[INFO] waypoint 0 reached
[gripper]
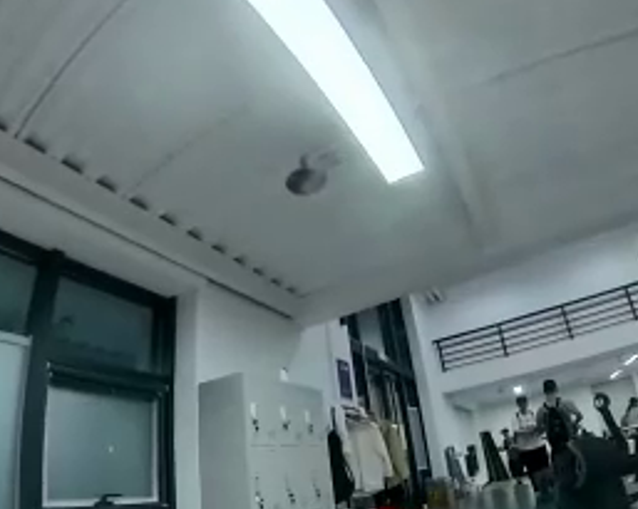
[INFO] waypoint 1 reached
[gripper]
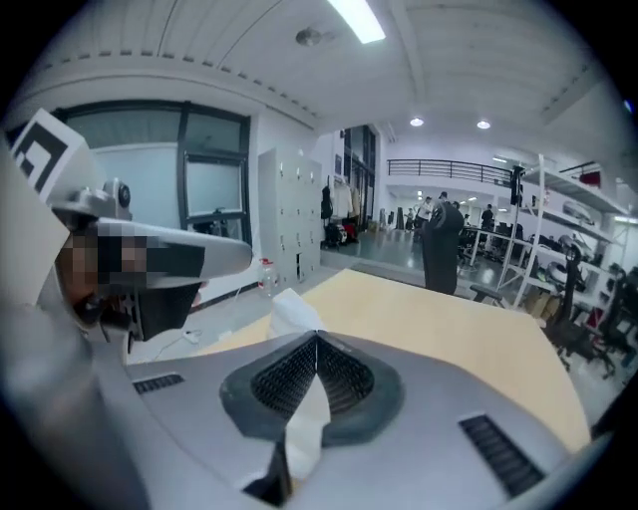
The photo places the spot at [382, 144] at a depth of 4.34m.
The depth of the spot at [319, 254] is 2.47m.
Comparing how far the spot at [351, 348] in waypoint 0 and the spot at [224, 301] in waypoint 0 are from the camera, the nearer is the spot at [224, 301] in waypoint 0.
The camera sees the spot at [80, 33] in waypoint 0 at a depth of 1.34m.
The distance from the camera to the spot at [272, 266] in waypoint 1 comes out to 1.77m.
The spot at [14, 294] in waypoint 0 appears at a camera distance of 1.87m.
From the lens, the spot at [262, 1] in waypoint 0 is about 1.07m away.
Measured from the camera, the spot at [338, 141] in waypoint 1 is 2.92m away.
